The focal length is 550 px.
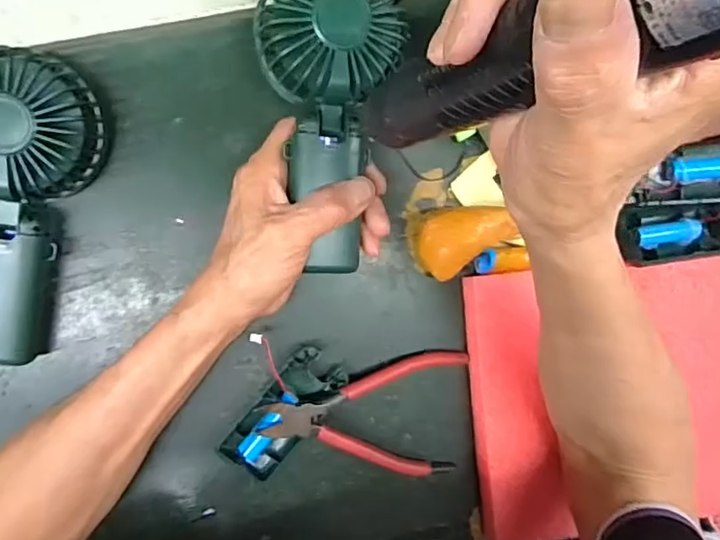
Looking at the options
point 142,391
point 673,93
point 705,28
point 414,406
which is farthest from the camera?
point 414,406

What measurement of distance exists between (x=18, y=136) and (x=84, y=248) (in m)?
0.08

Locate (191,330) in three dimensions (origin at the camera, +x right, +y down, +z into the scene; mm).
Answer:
(-98, 35, 315)

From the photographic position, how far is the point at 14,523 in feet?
0.98

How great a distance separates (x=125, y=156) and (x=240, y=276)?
12.2 cm

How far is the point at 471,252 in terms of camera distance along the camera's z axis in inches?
14.29

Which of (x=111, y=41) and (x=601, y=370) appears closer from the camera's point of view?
(x=601, y=370)

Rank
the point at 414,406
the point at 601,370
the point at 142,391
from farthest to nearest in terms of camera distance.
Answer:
1. the point at 414,406
2. the point at 142,391
3. the point at 601,370

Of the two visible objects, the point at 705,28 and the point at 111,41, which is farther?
the point at 111,41

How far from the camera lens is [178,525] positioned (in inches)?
14.68

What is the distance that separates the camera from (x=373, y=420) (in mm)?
395

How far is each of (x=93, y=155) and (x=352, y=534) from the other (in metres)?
0.31

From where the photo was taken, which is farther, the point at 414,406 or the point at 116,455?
the point at 414,406

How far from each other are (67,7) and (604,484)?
0.44 m

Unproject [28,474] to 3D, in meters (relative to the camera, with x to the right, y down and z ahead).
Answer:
(-0.189, 0.116, 0.306)

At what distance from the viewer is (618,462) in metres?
0.32

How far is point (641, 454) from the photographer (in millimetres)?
315

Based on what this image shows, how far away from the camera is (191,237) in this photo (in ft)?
1.19

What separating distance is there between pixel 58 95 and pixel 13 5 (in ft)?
0.26

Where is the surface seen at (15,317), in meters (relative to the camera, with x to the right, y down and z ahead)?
(-0.210, 0.029, 0.329)

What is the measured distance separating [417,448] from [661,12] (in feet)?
1.09

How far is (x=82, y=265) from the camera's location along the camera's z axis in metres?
0.35

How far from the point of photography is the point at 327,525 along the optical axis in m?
0.40
